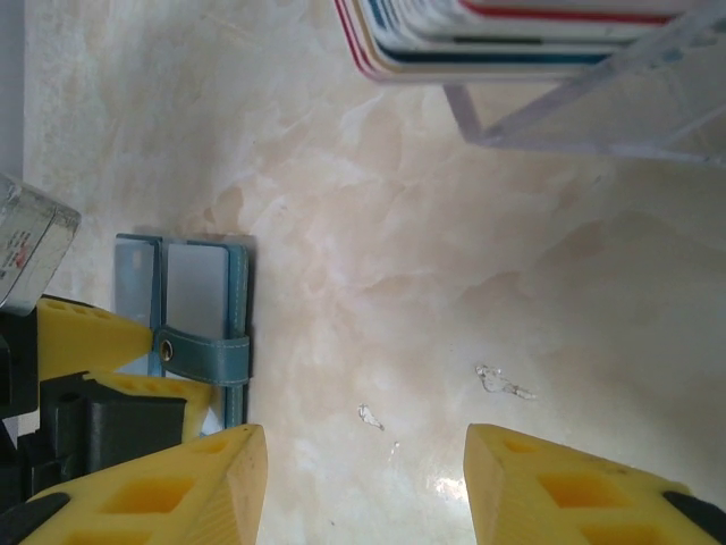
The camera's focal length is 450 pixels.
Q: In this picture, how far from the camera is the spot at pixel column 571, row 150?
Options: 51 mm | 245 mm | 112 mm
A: 112 mm
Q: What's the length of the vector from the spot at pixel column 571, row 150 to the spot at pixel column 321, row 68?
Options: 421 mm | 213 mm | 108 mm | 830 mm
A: 108 mm
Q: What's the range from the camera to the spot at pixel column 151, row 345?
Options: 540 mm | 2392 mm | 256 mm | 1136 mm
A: 256 mm
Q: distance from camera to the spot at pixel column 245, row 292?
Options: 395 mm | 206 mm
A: 206 mm
